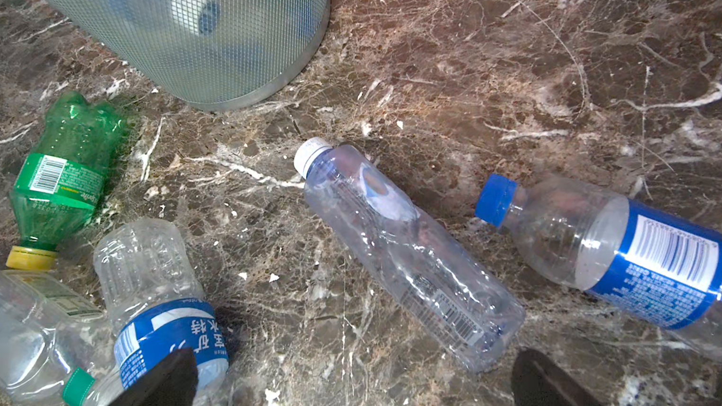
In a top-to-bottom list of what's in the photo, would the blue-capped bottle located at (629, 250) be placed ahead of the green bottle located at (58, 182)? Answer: No.
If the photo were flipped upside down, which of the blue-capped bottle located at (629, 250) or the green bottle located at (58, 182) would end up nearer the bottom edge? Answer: The green bottle.
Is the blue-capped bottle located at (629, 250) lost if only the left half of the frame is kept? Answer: Yes.
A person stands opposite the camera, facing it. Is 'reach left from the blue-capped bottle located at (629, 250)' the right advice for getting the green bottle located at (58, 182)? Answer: No.
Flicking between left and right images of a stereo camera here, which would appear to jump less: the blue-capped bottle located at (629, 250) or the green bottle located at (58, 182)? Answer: The green bottle.
